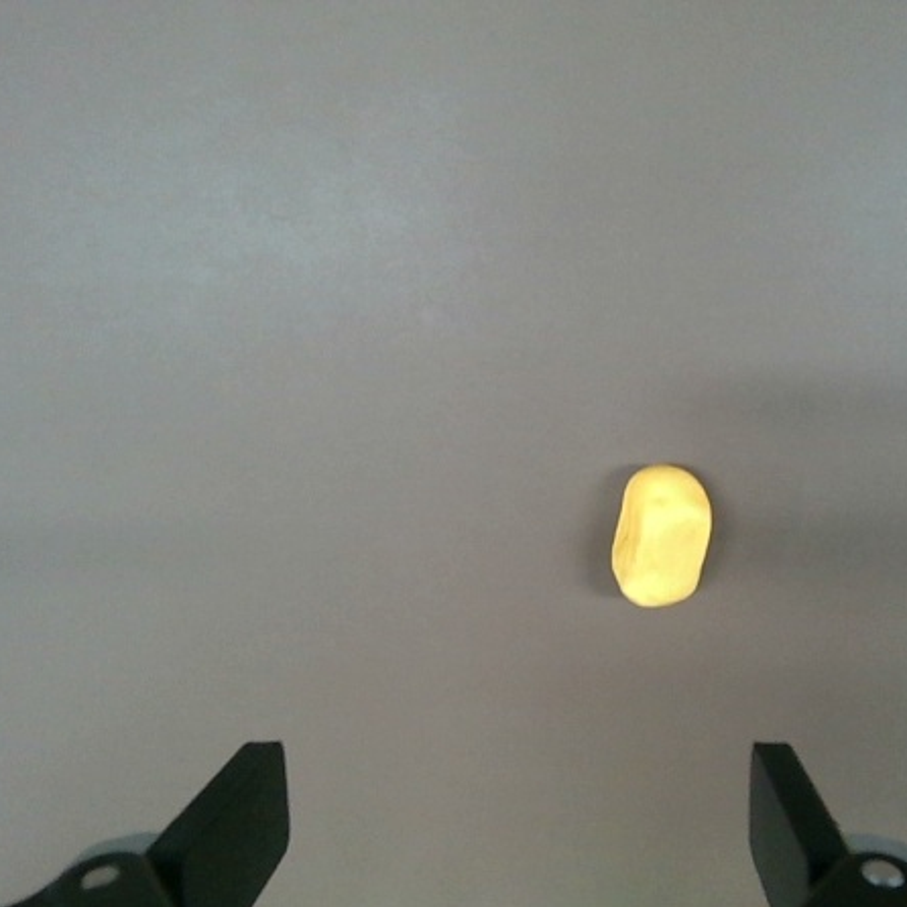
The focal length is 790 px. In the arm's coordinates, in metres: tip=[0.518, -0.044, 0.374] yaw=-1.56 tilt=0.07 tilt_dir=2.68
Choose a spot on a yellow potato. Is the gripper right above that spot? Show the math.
Yellow potato: pixel (666, 523)
Going straight down, the gripper lands at: (572, 506)
Gap right in the image ≈ 0.059 m
Gap up in the image ≈ -0.003 m
Image right, in the arm's axes = (cos(yaw), sin(yaw)) = (cos(-1.56), sin(-1.56)) = (0.011, -1.000)
Image up, in the arm's axes = (-sin(yaw), cos(yaw)) = (1.000, 0.011)
Move = gap right × image right + gap up × image up = 0.059 × (0.011, -1.000) + (-0.003) × (1.000, 0.011) = (-0.002, -0.059) m
Target = tip + move = (0.518, -0.044) + (-0.002, -0.059) = (0.516, -0.103) m
Length of the move = √((-0.002)² + (-0.059)²) = 0.059 m
Lined up (within 0.02 m)? 0.059 ≥ 0.02, so no
